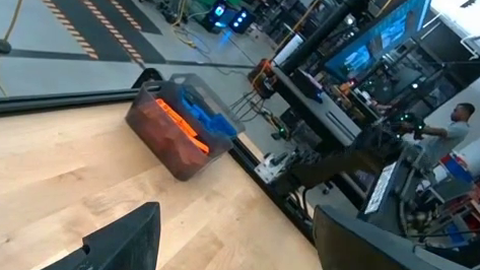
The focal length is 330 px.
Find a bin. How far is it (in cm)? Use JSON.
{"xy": [185, 104], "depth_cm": 75.0}
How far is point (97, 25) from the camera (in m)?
2.767
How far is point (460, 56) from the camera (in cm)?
439.8
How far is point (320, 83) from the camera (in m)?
1.337
